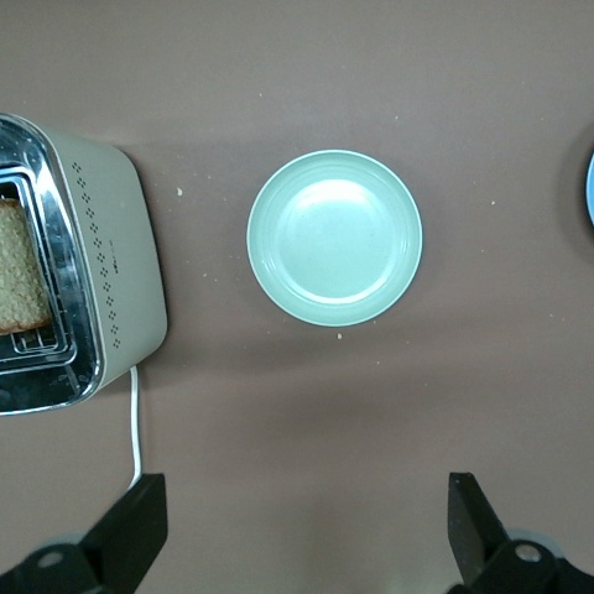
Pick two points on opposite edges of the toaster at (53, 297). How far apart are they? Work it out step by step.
Real span ≈ 23.9 cm
Opposite edges: (53, 129), (53, 408)
Span in pixels = 408 - 129 = 279 px
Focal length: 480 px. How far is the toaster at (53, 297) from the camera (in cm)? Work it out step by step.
Distance = focal length * real span / span in pixels = 480 * 23.9 / 279 = 41.1 cm
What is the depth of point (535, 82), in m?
0.534
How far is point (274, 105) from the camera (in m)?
0.541
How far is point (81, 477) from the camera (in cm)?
61.9
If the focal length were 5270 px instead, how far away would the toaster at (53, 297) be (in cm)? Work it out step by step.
Distance = focal length * real span / span in pixels = 5270 * 23.9 / 279 = 451.4 cm
